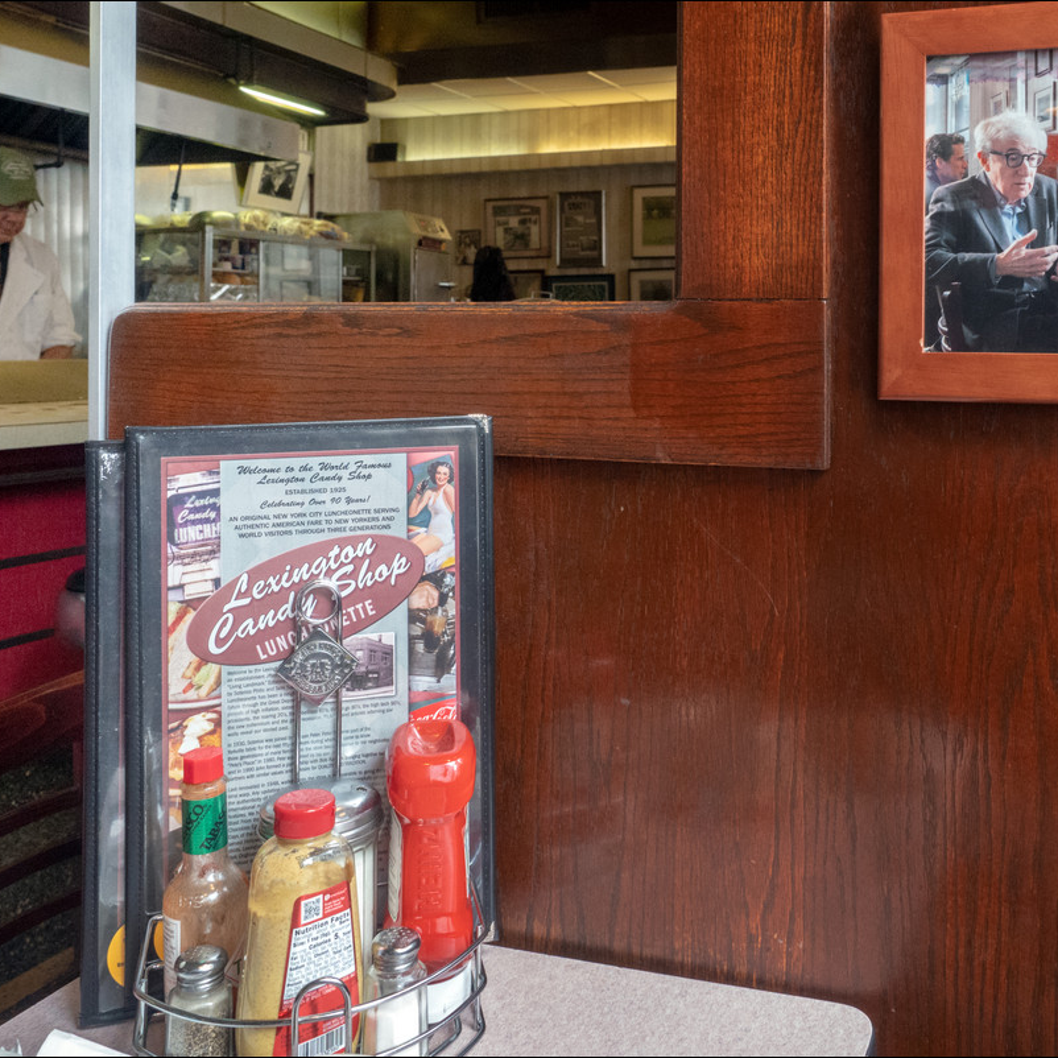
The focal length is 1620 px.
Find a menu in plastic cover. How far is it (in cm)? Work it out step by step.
Pixel: (292, 585)
Opposite edges: (129, 950), (405, 422)
Span in pixels = √((405 - 129)² + (950 - 422)²) = 596 px
Actual span ≈ 36.0 cm
Distance = focal length × actual span / span in pixels = 1620 × 36.0 / 596 = 97.9 cm
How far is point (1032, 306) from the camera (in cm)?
94.8
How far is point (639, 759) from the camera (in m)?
1.082
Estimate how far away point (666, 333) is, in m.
1.018
